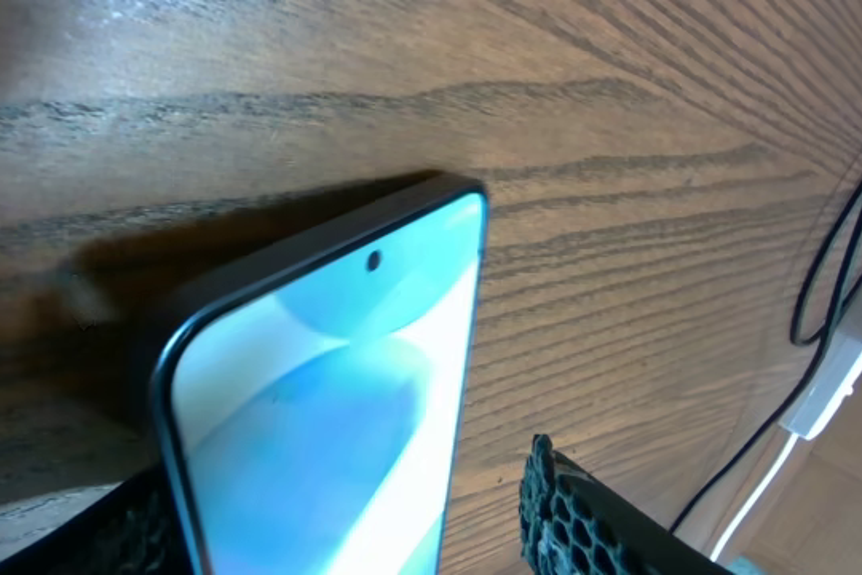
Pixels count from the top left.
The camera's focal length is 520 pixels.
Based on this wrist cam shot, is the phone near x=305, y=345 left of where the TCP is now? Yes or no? Yes
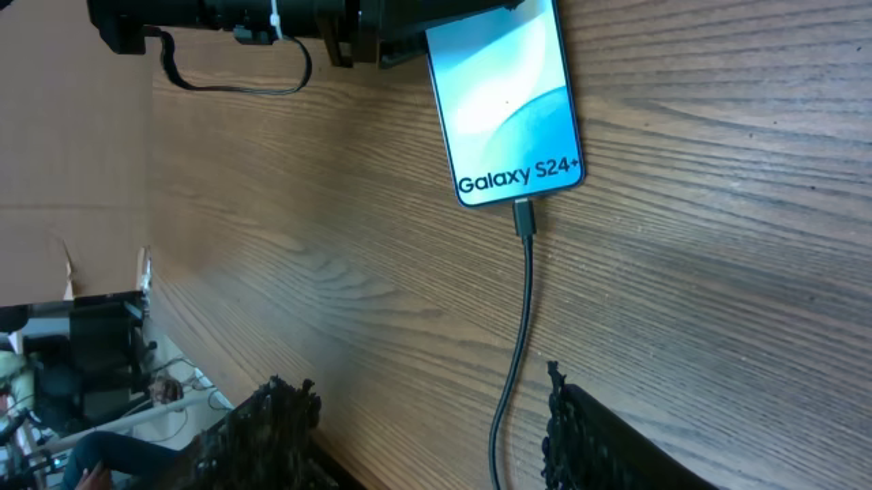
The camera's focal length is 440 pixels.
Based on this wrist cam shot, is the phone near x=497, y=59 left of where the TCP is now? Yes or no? No
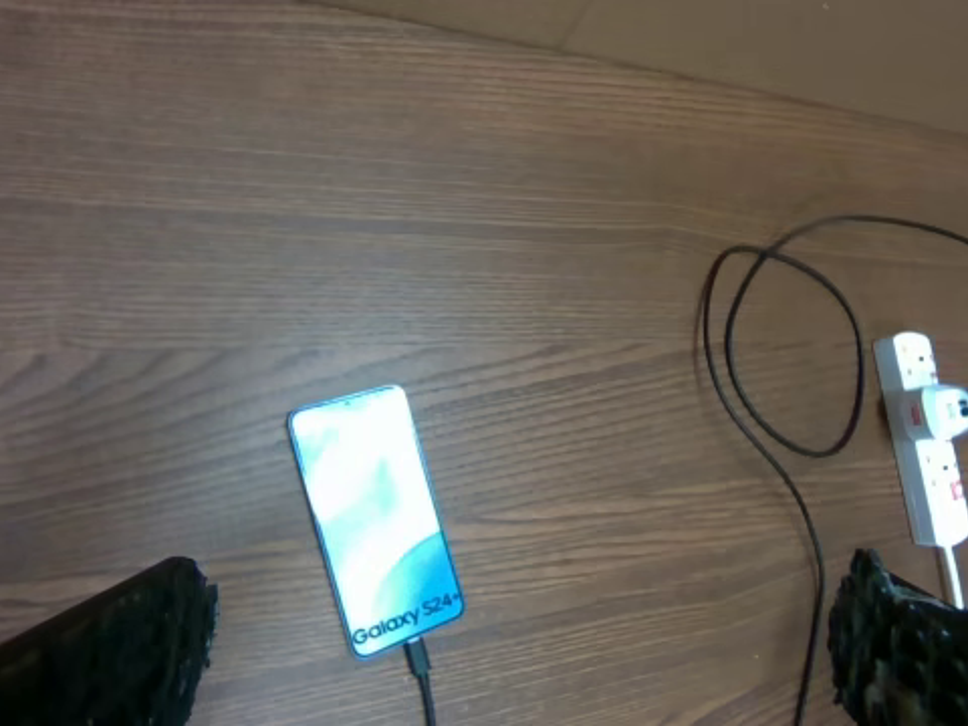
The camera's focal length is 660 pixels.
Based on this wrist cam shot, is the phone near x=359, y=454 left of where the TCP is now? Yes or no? Yes
